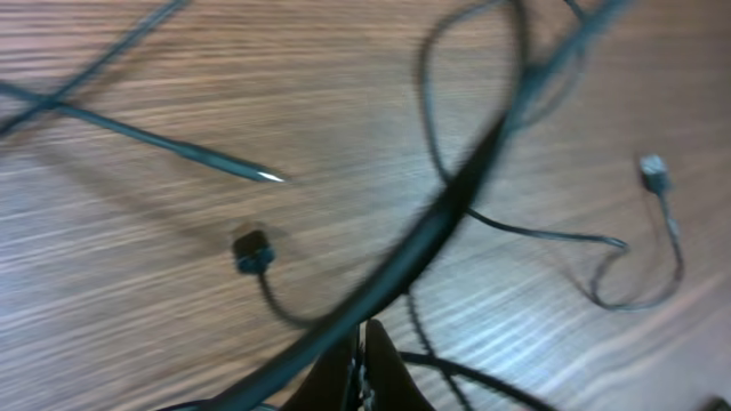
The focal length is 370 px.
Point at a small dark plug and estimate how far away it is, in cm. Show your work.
Pixel: (252, 251)
Edges: (244, 236), (261, 273)
Apparent size = √((261 - 244)² + (273 - 236)²) = 41 px
True size ≈ 1.9 cm
Depth = focal length · true size / apparent size = 370 · 1.9 / 41 = 17.1 cm
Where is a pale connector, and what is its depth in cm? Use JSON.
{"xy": [655, 171], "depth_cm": 30.5}
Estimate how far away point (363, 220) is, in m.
0.190
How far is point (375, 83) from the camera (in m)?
0.194
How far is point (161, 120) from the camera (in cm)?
15.0
